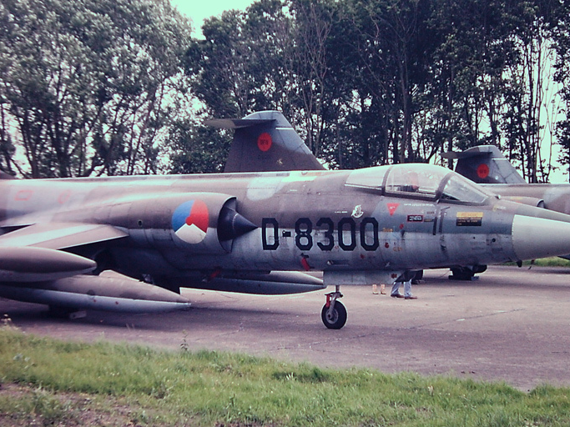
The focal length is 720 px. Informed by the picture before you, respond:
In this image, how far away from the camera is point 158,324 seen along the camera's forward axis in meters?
12.0

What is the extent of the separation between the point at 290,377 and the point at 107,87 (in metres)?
14.3

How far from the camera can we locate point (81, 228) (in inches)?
518

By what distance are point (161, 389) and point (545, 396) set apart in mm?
3430

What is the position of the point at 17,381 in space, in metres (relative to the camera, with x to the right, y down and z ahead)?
(-2.45, 1.54, 6.62)

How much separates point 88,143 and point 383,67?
21.5 m

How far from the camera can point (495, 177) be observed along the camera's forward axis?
2450cm

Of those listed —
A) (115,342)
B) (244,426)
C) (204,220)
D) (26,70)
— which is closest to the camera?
(244,426)

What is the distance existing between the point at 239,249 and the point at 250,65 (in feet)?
87.3

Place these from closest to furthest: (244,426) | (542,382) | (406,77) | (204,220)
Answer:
(244,426) < (542,382) < (204,220) < (406,77)

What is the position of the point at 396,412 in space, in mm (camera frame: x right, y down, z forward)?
(903, 1608, 5841)

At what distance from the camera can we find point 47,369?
6.95 meters

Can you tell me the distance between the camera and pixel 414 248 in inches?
428

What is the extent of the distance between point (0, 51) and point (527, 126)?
91.1ft

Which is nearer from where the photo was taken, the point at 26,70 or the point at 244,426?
the point at 244,426

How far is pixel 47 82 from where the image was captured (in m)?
15.6

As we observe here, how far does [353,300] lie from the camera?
1542 cm

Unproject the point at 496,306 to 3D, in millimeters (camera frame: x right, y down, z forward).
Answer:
(4218, 1852, 14419)

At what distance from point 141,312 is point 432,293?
27.9 ft

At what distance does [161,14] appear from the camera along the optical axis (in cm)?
2671

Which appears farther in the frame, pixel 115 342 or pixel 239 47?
pixel 239 47

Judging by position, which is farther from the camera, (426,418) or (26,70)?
(26,70)

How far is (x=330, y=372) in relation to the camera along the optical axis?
747 centimetres
